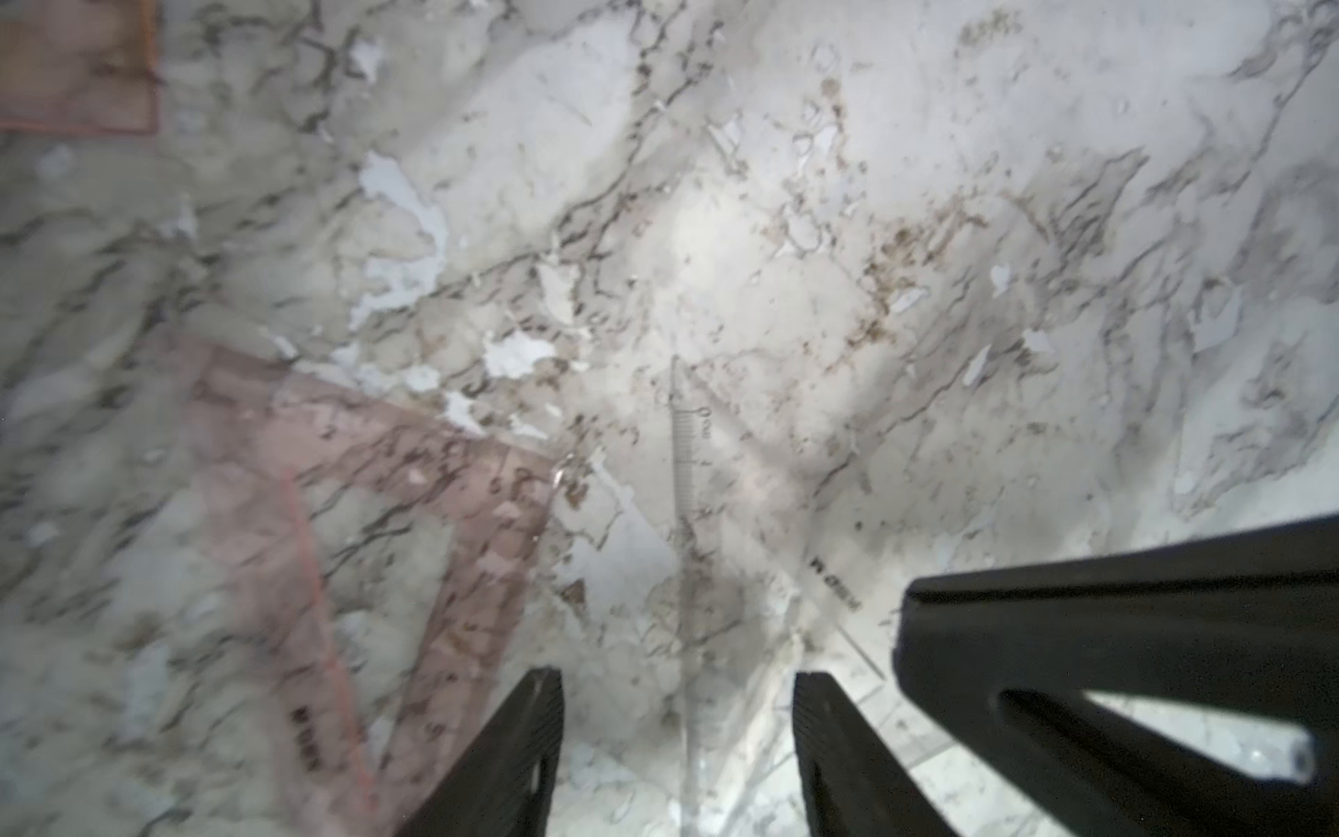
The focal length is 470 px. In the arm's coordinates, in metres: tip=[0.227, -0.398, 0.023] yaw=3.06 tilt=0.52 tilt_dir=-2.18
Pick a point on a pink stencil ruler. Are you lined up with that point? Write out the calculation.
Pink stencil ruler: pixel (286, 431)
Where the gripper would land: (661, 664)
Gap right in the image ≈ -0.070 m
Gap up in the image ≈ 0.050 m
Image right, in the arm's axes = (cos(yaw), sin(yaw)) = (cos(3.06), sin(3.06)) = (-0.997, 0.082)
Image up, in the arm's axes = (-sin(yaw), cos(yaw)) = (-0.082, -0.997)
Move = gap right × image right + gap up × image up = -0.070 × (-0.997, 0.082) + 0.050 × (-0.082, -0.997) = (0.066, -0.056) m
New position = tip + move = (0.227, -0.398) + (0.066, -0.056) = (0.293, -0.454) m
Distance to move = √(0.066² + (-0.056)²) = 0.087 m
Lined up (within 0.02 m)? 0.087 ≥ 0.02, so no
